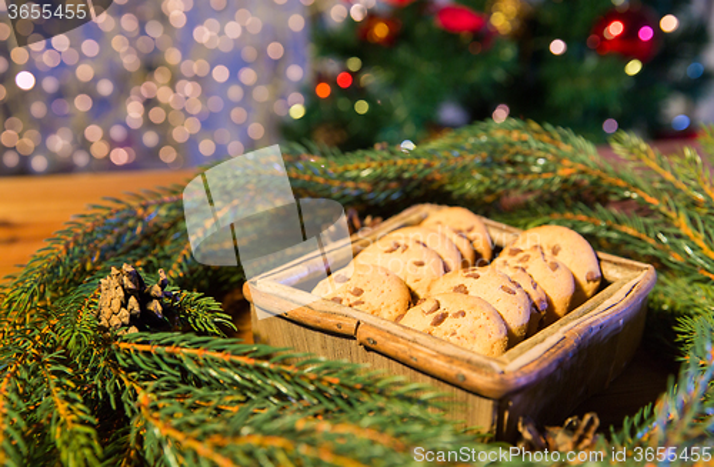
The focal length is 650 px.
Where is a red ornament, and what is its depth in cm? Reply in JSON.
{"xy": [627, 34], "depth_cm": 86.6}
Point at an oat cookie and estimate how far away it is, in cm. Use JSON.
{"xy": [460, 323], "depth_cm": 37.8}
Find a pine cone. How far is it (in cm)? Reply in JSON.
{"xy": [132, 302], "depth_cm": 37.7}
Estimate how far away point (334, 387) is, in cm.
33.4
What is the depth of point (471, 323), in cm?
37.6
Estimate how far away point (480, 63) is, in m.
0.869
